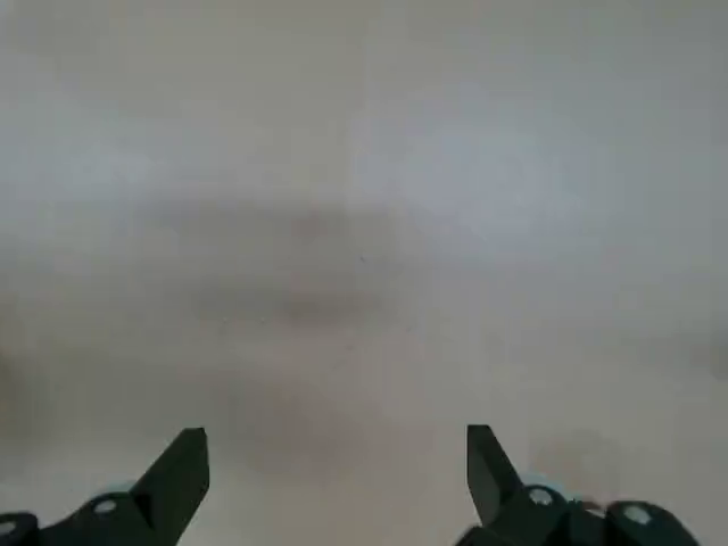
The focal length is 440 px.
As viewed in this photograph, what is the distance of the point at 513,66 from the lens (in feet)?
1.41

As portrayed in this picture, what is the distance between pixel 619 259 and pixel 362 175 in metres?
0.28

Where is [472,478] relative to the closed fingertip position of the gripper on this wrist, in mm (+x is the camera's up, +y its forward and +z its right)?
(-6, -25, 40)

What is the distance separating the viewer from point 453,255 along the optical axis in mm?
461

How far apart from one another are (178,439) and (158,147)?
417 mm

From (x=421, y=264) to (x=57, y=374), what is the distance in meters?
0.45

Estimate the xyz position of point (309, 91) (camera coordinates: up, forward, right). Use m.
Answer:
(0.186, 0.446, -0.056)

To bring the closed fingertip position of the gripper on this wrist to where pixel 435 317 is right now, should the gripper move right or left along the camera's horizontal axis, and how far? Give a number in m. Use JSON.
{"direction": "right", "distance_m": 0.083}

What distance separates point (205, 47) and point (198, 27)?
0.78 inches

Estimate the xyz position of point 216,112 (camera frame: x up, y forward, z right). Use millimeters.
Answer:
(170, 456, -155)

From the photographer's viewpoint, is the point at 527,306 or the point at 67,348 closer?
the point at 527,306

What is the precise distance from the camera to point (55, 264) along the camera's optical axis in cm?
49.5

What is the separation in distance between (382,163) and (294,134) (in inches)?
3.79

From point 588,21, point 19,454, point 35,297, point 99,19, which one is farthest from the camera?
point 19,454

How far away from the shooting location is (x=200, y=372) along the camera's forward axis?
0.50m

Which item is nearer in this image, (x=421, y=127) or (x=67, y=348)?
(x=421, y=127)

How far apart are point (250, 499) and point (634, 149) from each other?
57.0 cm

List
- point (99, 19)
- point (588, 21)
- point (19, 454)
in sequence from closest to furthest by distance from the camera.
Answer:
point (588, 21) < point (99, 19) < point (19, 454)

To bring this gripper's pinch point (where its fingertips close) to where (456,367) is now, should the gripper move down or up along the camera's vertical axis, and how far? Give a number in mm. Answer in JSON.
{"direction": "down", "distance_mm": 47}

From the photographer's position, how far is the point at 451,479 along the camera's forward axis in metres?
0.50

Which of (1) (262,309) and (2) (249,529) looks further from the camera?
(2) (249,529)

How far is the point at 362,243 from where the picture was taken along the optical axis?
1.529 feet

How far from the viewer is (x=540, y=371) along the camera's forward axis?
473 millimetres

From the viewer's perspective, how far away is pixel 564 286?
1.500 feet

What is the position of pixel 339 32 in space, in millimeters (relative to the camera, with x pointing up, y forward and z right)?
(242, 436, -26)

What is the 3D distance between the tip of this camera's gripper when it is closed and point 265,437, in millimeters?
393

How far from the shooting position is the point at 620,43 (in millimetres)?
418
